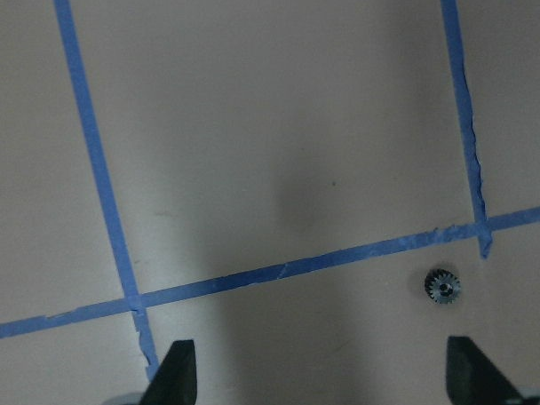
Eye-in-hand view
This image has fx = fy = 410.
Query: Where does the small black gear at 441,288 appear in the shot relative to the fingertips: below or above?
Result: Above.
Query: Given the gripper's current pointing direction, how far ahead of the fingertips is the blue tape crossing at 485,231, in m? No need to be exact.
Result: 0.12 meters.
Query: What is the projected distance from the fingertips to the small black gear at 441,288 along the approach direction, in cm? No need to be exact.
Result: 12 centimeters.
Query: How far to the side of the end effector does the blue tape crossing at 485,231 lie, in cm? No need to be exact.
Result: 12 centimeters to the right.
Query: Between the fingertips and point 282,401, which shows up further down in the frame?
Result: Point 282,401.
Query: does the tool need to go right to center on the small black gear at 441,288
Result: Yes.
